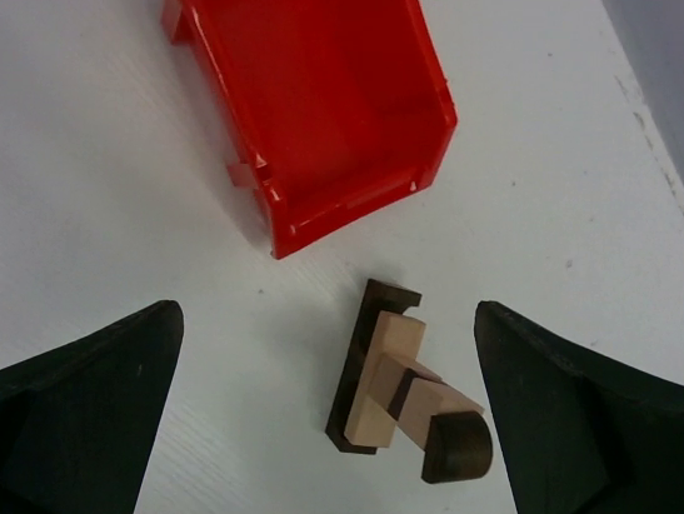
Find the depth of point 510,163. ~39.8 centimetres.
Find the depth of point 620,333. ~48.1 centimetres.
Find the depth of point 339,166. ~34.0 centimetres.
Find the depth of point 108,363. ~10.8 centimetres.
Find the depth of point 318,327. ~35.0 centimetres.
Find the depth of point 289,360. ~34.4 centimetres.
please estimate depth for point 149,354 ~12.8 centimetres.
What's the distance between point 339,166 and point 149,354? ~23.5 centimetres.
